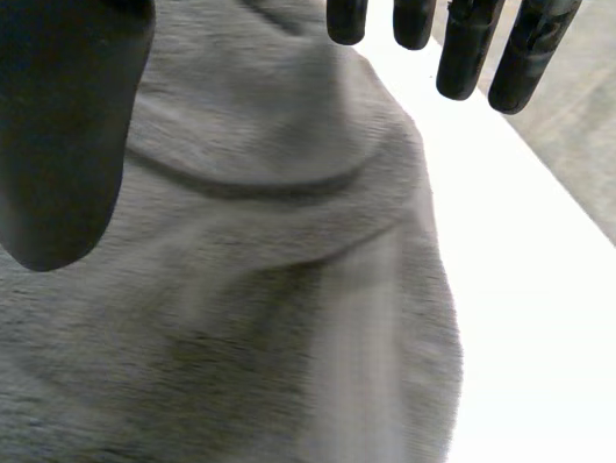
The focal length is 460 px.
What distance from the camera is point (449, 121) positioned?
1.693 feet

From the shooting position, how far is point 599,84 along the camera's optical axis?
0.588 meters

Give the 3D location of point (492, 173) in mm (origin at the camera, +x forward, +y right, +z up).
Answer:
(490, 201, 63)

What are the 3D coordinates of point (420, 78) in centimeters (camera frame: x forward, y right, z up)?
(54.9, 13.8, 18.8)

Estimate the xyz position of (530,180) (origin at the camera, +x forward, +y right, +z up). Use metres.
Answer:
(0.559, 0.278, 0.063)

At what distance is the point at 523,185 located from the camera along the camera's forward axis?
20.96 inches

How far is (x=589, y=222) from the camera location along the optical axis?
59.0 centimetres

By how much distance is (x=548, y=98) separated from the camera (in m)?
0.638

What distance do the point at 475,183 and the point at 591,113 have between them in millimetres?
290

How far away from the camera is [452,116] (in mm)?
538

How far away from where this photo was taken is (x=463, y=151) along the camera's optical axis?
0.483 metres

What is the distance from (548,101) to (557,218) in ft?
0.690

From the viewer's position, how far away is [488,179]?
472 mm

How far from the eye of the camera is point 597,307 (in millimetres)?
424
